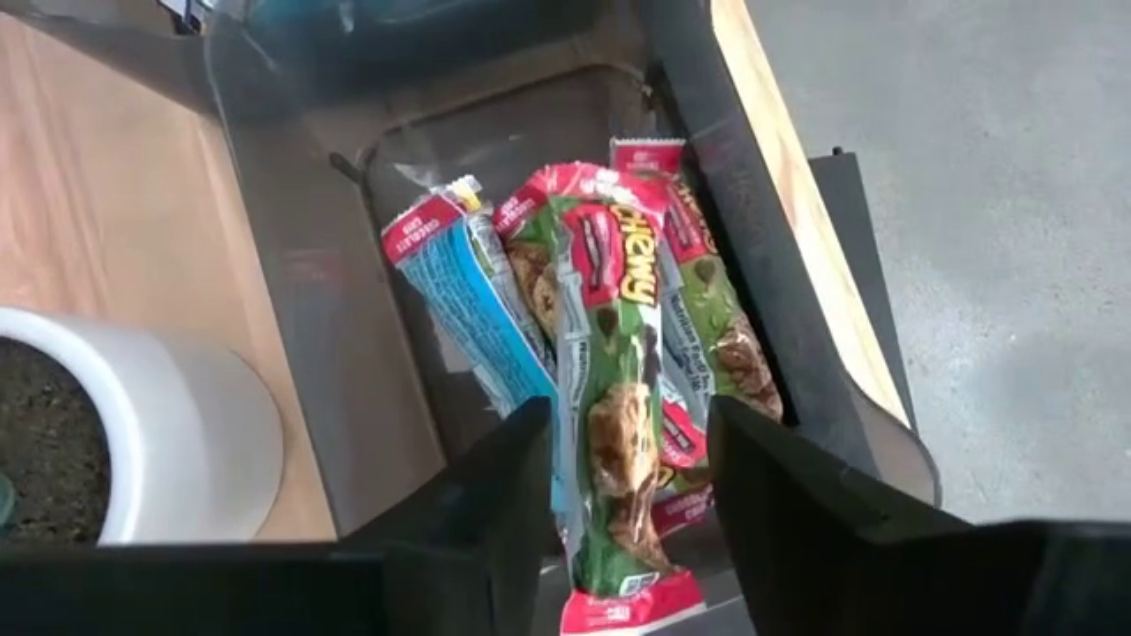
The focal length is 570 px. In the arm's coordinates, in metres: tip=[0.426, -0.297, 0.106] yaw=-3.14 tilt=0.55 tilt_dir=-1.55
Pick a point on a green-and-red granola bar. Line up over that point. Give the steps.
Green-and-red granola bar: at (617, 398)
Spot straight below the gripper: (612, 421)
Offset right in the picture ≈ 0.002 m
Offset up in the picture ≈ 0.006 m
Picture right, in the arm's axes = (cos(yaw), sin(yaw)) = (cos(-3.14), sin(-3.14)) = (-1.000, -0.002)
Picture up, in the arm's axes = (-sin(yaw), cos(yaw)) = (0.002, -1.000)
Move = offset right × picture right + offset up × picture up = 0.002 × (-1.000, -0.002) + 0.006 × (0.002, -1.000) = (-0.002, -0.006) m
Goal = tip + move = (0.426, -0.297) + (-0.002, -0.006) = (0.424, -0.303) m
Distance to move = √((-0.002)² + (-0.006)²) = 0.006 m
Lined up before moving (within 0.02 m)? 0.006 < 0.02, so yes
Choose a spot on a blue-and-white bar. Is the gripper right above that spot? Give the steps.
Blue-and-white bar: at (470, 290)
Spot straight below the gripper: (612, 421)
Offset right in the picture ≈ -0.044 m
Offset up in the picture ≈ 0.042 m
Picture right, in the arm's axes = (cos(yaw), sin(yaw)) = (cos(-3.14), sin(-3.14)) = (-1.000, -0.002)
Picture up, in the arm's axes = (-sin(yaw), cos(yaw)) = (0.002, -1.000)
Move = offset right × picture right + offset up × picture up = -0.044 × (-1.000, -0.002) + 0.042 × (0.002, -1.000) = (0.044, -0.042) m
Goal = tip + move = (0.426, -0.297) + (0.044, -0.042) = (0.470, -0.339) m
Distance to move = √(0.044² + (-0.042)²) = 0.061 m
Lined up (within 0.02 m)? 0.061 ≥ 0.02, so no
